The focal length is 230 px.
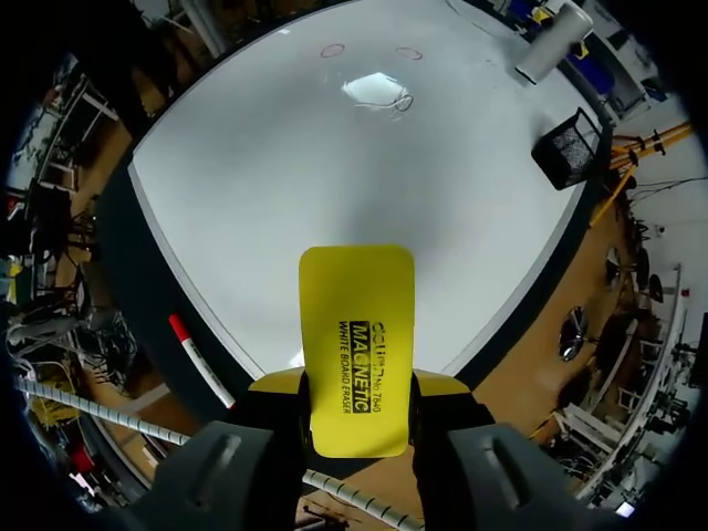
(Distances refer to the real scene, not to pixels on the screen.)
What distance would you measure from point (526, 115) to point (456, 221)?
248mm

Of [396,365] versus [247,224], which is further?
[247,224]

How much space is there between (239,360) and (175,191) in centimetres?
23.3

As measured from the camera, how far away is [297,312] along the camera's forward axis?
227 millimetres

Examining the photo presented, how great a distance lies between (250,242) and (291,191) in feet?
0.226

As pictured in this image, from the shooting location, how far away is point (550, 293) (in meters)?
0.238

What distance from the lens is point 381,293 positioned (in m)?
0.090

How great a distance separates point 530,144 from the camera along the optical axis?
9.19 inches

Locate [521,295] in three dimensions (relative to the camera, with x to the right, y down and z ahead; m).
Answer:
(0.196, 0.030, 0.233)

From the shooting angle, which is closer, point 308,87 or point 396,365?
point 396,365

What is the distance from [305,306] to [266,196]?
185 millimetres

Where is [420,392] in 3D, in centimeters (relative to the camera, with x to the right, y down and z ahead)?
(2.4, 4.7, 7.9)

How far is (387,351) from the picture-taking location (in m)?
0.088

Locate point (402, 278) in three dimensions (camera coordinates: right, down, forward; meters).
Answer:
(0.017, 0.003, 0.091)

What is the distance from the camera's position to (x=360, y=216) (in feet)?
0.752

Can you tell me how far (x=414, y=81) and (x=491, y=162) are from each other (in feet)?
0.493

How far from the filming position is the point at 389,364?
0.286 feet

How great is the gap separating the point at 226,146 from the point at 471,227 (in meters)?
0.309

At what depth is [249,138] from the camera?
0.747ft

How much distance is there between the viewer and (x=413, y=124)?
231mm
